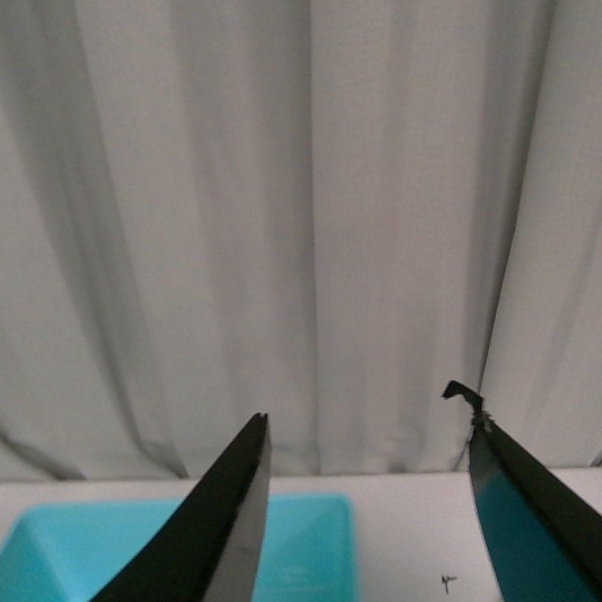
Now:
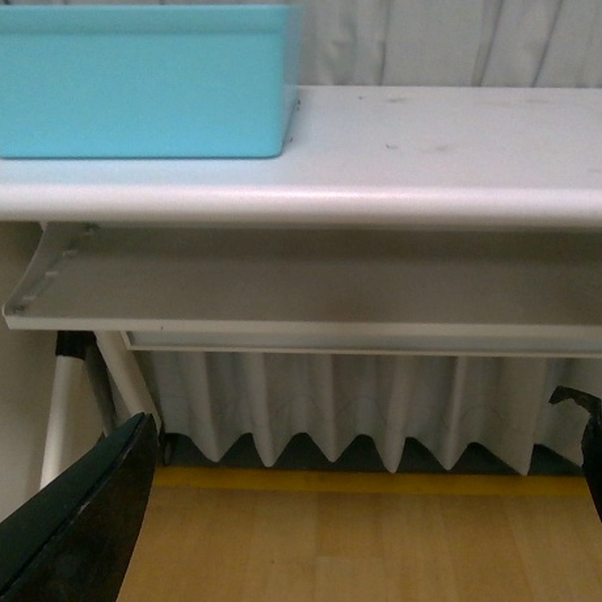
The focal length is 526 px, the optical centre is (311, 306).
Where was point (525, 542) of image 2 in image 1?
out of view
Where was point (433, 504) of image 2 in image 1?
out of view
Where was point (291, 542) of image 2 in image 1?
out of view
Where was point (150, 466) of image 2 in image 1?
on the gripper
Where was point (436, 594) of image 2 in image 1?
out of view
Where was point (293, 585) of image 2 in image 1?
out of view
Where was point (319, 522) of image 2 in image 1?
out of view
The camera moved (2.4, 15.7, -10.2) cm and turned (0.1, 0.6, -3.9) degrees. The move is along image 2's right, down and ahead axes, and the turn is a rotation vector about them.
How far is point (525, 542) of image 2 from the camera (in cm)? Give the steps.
Match in image 1: out of view, so can't triangulate
Depth ≈ 85.6 cm
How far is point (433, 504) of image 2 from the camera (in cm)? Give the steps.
Match in image 1: out of view, so can't triangulate
Depth ≈ 90.1 cm
